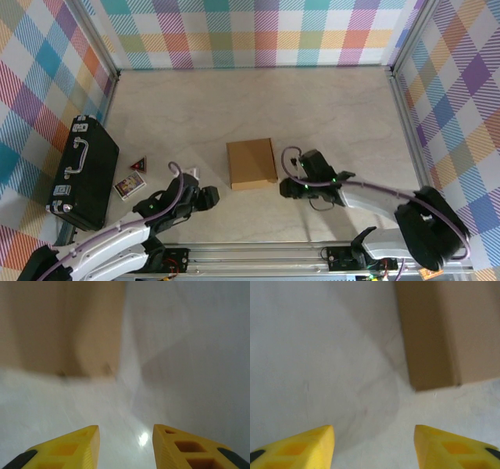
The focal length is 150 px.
Distance from the fingertips to the box located at (62, 328): 4.5 inches.
